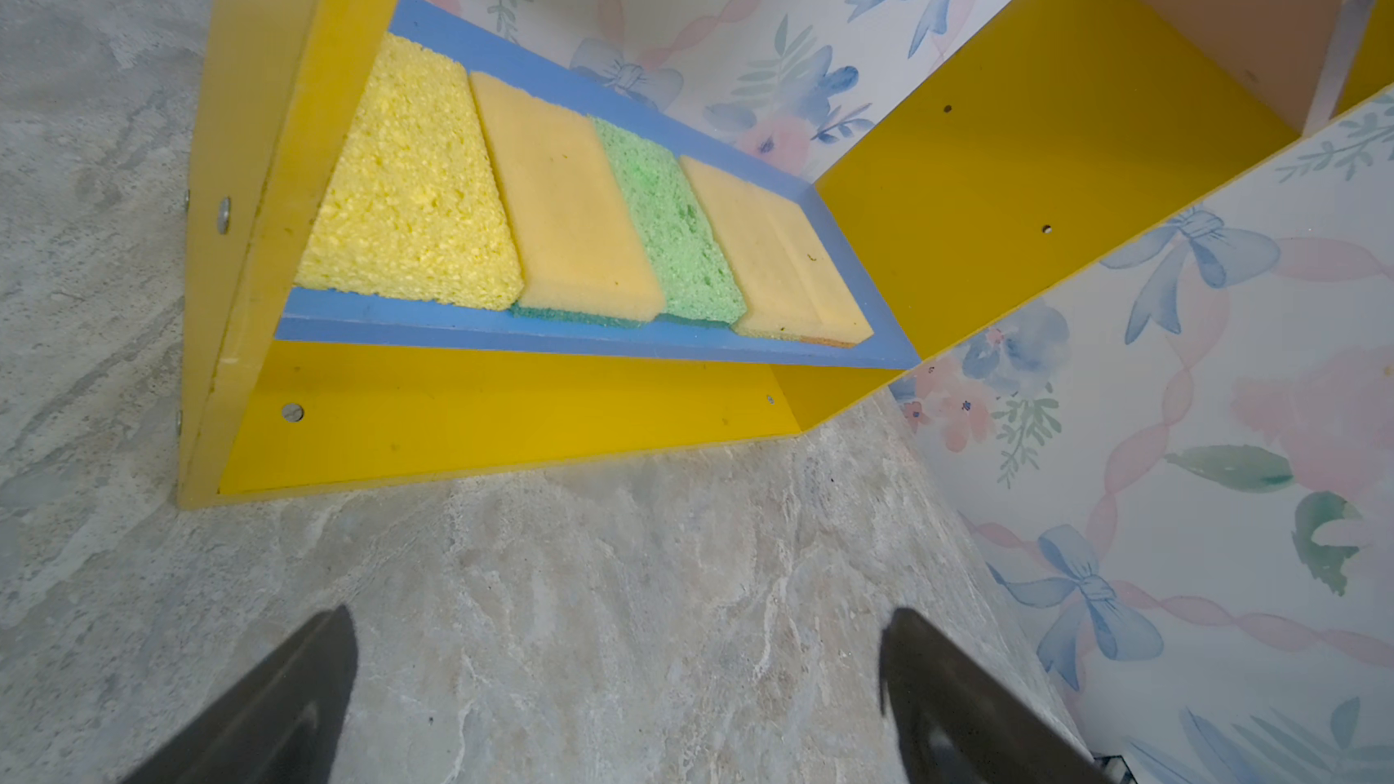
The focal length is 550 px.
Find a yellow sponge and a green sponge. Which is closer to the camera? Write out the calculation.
Yellow sponge: at (801, 299), depth ≈ 33.7 cm
Green sponge: at (669, 221), depth ≈ 29.1 cm
Compare the depths: 29.1 < 33.7
Closer: green sponge
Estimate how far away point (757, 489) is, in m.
0.487
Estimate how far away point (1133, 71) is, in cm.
38.9
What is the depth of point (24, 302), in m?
0.242
